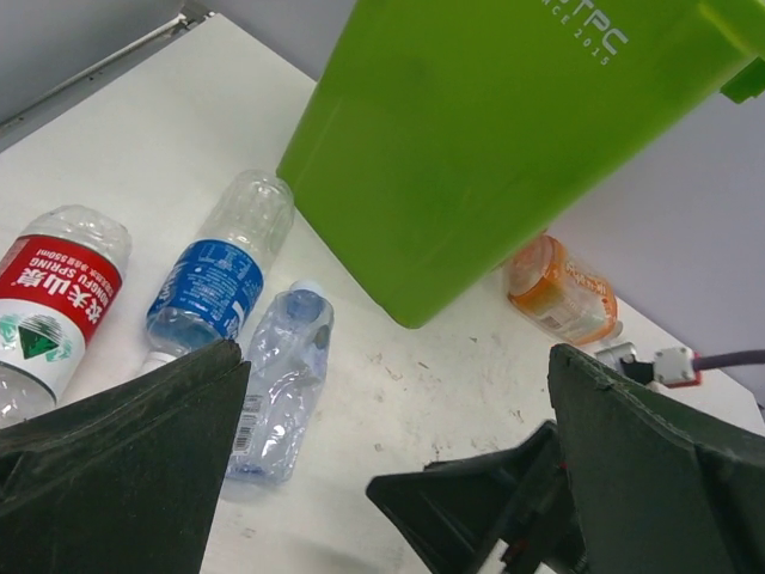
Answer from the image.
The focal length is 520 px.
Operator: Which direction, left or right from the camera's perspective, does the blue label near (x=212, y=286) travel if someone pushes it directly away from the dark red label near (x=54, y=274)?
Robot: right
Operator: Would turning the camera right swing it toward or away from the blue label near (x=212, y=286)?
Robot: away from
